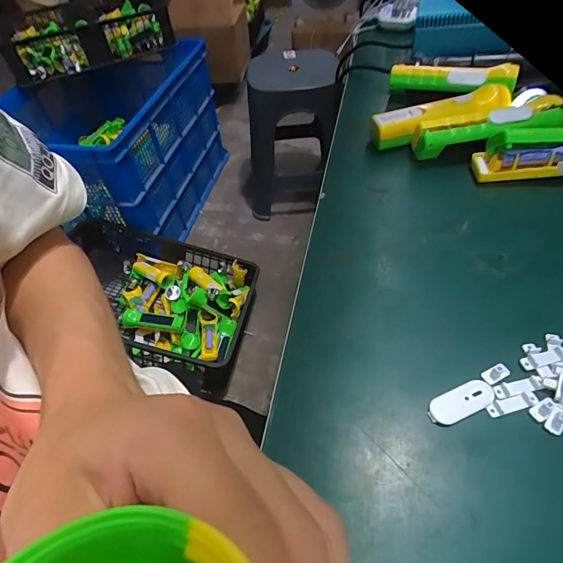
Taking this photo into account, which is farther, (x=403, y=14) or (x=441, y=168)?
(x=403, y=14)

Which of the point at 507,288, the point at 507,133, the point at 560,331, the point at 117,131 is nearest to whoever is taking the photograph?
the point at 560,331

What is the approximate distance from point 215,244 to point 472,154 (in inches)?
45.50

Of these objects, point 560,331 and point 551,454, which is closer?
point 551,454

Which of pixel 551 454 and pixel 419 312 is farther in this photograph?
pixel 419 312

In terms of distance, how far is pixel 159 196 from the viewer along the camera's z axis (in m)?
1.35

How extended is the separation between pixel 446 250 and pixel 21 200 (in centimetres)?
35.5

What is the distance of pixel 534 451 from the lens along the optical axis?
252 mm

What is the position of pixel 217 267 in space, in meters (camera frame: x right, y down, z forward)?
(-0.207, -0.046, 1.232)

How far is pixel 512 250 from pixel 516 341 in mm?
109

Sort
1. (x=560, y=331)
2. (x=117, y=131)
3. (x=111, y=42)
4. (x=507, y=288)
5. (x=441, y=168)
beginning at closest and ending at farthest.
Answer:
1. (x=560, y=331)
2. (x=507, y=288)
3. (x=441, y=168)
4. (x=111, y=42)
5. (x=117, y=131)

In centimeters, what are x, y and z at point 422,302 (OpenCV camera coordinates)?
(12.4, 1.8, 33.6)

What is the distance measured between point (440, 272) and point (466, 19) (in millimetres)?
489

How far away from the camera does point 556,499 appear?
24.5 cm

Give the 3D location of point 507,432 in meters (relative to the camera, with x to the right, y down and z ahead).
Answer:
(0.154, 0.103, 0.260)

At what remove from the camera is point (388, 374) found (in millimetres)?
296

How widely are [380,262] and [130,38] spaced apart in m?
1.42

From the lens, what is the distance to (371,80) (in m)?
0.65

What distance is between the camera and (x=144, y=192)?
1.20m

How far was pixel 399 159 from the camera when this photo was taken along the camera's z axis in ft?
1.61

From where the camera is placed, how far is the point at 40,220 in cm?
26.3

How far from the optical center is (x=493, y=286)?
0.34 m

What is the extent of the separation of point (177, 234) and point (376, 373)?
125.5 cm
